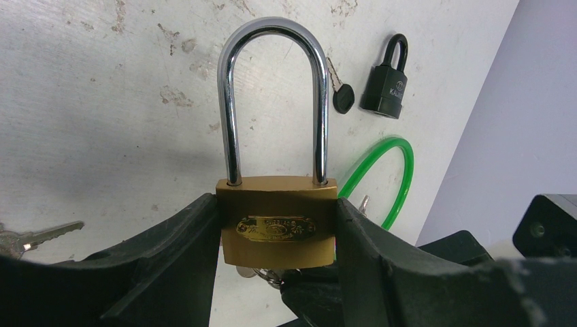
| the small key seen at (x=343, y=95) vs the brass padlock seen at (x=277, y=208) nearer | The brass padlock. |
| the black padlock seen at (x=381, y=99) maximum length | 91 mm. |
